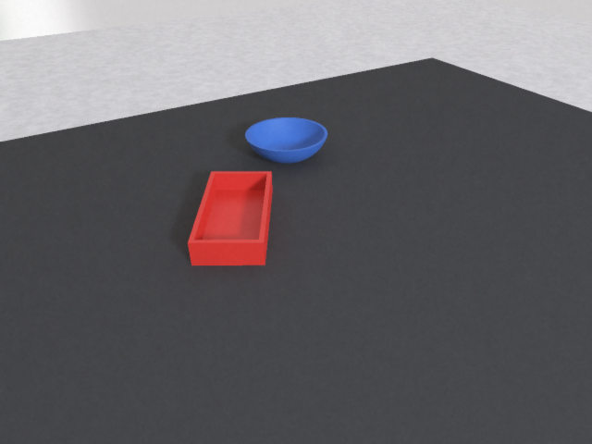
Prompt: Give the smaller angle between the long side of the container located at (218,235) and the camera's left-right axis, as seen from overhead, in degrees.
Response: 89°

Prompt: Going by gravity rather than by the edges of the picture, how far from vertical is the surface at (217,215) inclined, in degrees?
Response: 90°

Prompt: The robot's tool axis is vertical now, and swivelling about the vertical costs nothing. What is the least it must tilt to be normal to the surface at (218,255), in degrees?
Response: 90°

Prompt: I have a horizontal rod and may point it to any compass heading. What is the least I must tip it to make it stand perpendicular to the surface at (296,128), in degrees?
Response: 33°

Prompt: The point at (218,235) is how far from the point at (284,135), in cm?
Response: 18.4 centimetres

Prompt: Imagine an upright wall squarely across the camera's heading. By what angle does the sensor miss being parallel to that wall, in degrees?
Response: 35°

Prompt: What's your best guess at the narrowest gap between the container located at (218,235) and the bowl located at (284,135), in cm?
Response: 3.3 centimetres

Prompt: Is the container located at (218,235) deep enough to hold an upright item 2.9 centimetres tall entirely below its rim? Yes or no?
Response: no

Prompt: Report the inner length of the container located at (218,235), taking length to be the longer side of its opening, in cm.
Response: 9.9 centimetres

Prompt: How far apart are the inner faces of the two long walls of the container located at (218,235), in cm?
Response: 4.7 centimetres

